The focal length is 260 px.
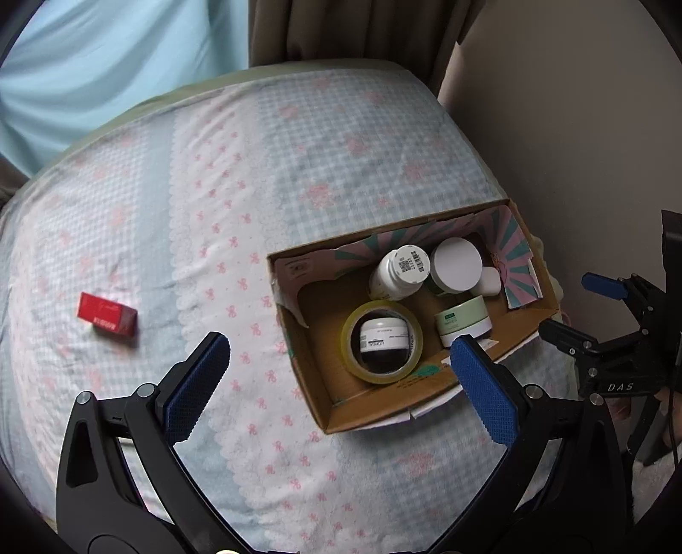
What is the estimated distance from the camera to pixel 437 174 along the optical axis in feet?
1.379

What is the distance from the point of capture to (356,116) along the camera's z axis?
0.446 m

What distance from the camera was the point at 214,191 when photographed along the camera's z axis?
0.365m

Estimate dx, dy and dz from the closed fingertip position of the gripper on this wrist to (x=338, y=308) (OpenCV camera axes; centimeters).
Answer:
(-0.4, 2.4, 19.2)

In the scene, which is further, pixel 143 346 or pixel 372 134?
pixel 372 134

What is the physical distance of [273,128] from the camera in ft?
1.378

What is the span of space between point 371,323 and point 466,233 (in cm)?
20.3

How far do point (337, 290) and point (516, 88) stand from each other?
25.31 inches

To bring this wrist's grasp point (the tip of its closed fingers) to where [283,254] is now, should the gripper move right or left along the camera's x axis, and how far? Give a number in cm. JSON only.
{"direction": "left", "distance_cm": 5.4}

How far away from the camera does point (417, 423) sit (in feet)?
0.925

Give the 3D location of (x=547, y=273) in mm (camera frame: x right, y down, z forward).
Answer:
(266, 17, 263)

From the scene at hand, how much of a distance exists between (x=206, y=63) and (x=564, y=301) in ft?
4.103

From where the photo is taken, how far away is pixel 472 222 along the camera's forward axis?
32.2cm

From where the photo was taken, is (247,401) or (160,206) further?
(160,206)

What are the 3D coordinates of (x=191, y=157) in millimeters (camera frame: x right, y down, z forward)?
(-263, -180, 383)

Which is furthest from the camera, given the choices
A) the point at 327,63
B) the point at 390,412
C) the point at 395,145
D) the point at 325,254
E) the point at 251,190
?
the point at 327,63

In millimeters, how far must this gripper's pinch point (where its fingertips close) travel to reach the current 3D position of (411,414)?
157

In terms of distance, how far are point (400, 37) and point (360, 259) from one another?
0.703 meters

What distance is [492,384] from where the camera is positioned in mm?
74

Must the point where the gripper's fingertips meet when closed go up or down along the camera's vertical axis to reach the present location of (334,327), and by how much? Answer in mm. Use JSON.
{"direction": "down", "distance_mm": 46}

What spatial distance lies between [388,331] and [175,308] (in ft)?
0.916

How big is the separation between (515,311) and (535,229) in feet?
1.185

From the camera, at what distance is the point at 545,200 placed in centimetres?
48.6

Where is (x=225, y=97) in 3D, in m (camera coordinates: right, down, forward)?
(-0.241, -0.339, 0.431)

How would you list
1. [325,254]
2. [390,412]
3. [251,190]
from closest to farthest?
[390,412], [325,254], [251,190]

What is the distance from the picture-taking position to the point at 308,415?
0.921 feet

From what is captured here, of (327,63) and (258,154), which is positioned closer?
(258,154)
